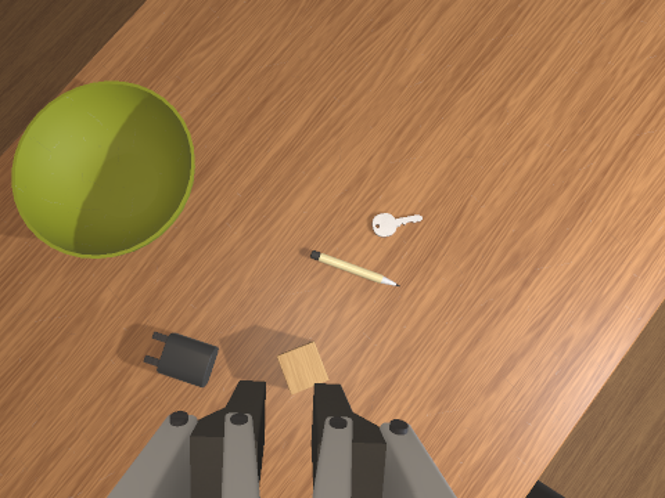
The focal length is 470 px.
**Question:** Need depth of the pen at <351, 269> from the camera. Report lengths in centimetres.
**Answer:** roughly 43.5 centimetres

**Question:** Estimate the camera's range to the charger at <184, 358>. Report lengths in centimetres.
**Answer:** roughly 39.7 centimetres

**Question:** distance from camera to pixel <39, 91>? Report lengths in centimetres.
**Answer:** roughly 133.6 centimetres

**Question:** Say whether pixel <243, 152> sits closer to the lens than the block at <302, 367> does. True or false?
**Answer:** false

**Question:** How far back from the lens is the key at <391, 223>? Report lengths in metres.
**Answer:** roughly 0.450 metres

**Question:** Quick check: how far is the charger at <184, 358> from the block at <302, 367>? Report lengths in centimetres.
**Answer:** roughly 10.3 centimetres

